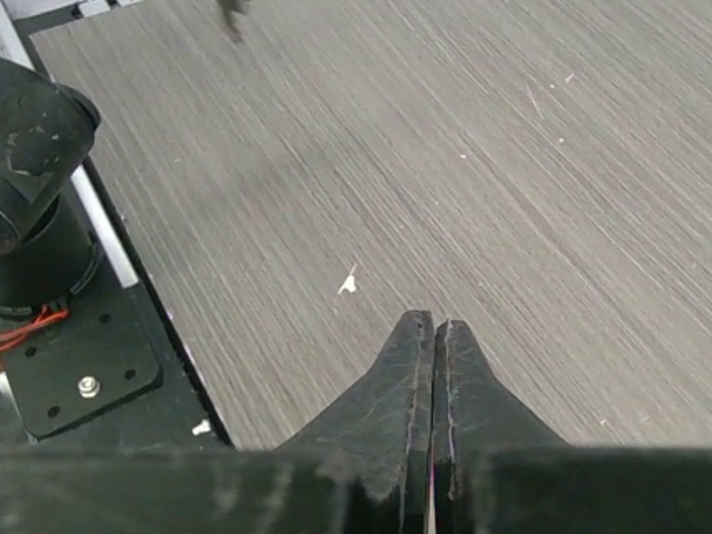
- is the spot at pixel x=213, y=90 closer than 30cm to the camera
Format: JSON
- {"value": false}
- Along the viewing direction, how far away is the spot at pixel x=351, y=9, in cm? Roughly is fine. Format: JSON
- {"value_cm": 58}
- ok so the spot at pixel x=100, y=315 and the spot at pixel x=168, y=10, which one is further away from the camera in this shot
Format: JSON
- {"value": "spot at pixel x=168, y=10"}
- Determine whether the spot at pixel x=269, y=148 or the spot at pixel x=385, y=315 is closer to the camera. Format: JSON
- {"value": "spot at pixel x=385, y=315"}
